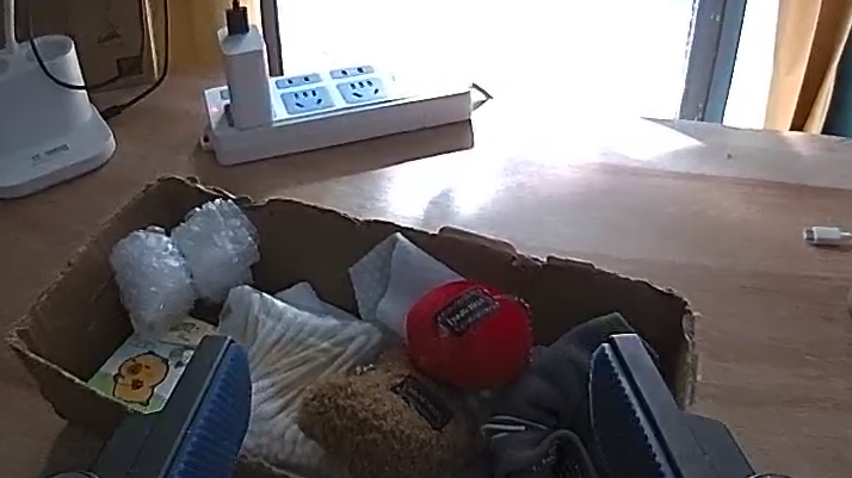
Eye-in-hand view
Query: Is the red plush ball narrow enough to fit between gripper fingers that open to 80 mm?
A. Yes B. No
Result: A
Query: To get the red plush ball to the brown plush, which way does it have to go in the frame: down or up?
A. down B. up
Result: A
